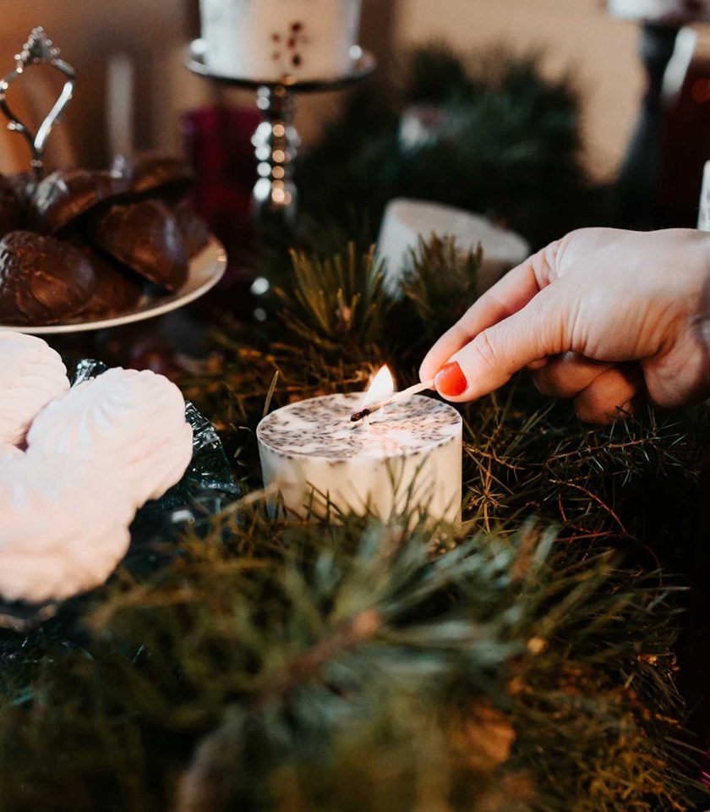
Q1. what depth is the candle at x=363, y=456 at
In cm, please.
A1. 44.9 centimeters

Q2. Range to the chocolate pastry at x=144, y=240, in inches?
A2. 23.5 inches

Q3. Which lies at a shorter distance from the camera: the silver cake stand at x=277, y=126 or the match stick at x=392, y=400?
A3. the match stick

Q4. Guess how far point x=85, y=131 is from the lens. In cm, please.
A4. 82.9 centimeters

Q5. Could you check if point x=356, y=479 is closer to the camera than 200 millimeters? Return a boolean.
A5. false

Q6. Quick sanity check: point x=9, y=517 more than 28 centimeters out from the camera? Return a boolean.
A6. true

